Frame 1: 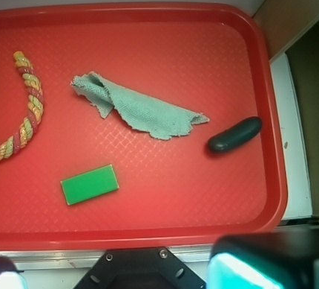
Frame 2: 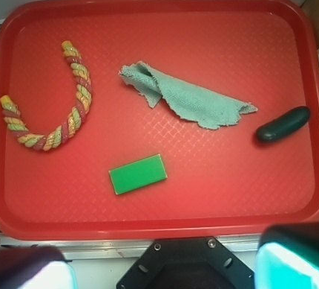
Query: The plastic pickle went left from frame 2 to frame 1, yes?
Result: yes
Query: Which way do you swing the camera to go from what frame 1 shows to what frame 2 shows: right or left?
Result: left
